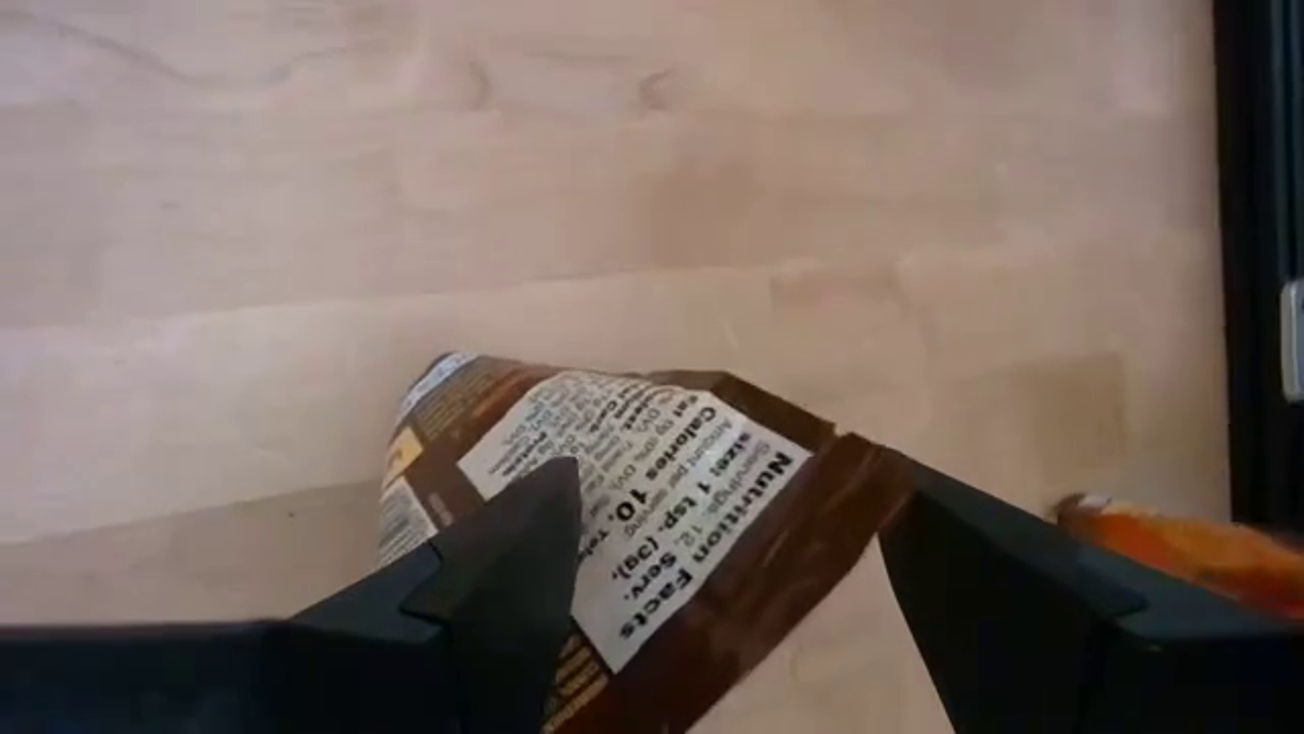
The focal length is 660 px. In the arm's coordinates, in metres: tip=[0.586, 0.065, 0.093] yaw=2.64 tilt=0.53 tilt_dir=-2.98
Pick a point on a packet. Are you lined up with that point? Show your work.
Packet: pixel (740, 498)
Spot straight below the gripper: (718, 489)
Gap right in the picture ≈ -0.005 m (as if seen from straight overhead; perspective puts the point's pixel right of the landing spot)
Gap up in the picture ≈ 0.002 m
Picture right, in the arm's axes = (cos(yaw), sin(yaw)) = (cos(2.64), sin(2.64)) = (-0.877, 0.481)
Picture up, in the arm's axes = (-sin(yaw), cos(yaw)) = (-0.481, -0.877)
Move = gap right · picture right + gap up · picture up = -0.005 · (-0.877, 0.481) + 0.002 · (-0.481, -0.877) = (0.003, -0.004) m
New position = tip + move = (0.586, 0.065) + (0.003, -0.004) = (0.589, 0.061) m
Length of the move = √(0.003² + (-0.004)²) = 0.005 m
Lined up (within 0.02 m)? 0.005 < 0.02, so yes
